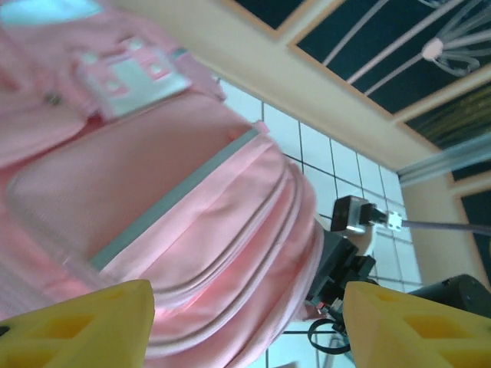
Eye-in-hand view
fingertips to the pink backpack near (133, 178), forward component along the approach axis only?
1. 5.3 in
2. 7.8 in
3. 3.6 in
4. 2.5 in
1
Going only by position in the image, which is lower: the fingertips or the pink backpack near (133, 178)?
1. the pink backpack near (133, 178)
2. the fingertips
2
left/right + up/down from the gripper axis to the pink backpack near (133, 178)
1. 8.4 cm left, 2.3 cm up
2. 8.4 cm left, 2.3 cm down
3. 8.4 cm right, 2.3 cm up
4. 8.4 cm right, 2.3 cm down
2
